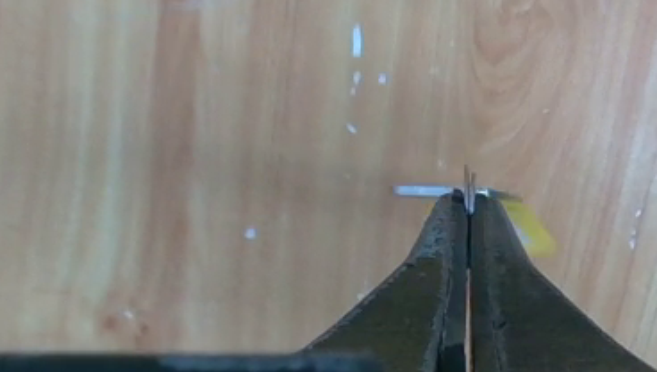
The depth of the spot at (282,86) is 24 cm.
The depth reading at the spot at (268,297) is 26 cm.
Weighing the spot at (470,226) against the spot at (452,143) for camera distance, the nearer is the spot at (470,226).
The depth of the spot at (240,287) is 26 cm.
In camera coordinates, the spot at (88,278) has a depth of 27 cm.
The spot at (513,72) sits 22 cm from the camera.
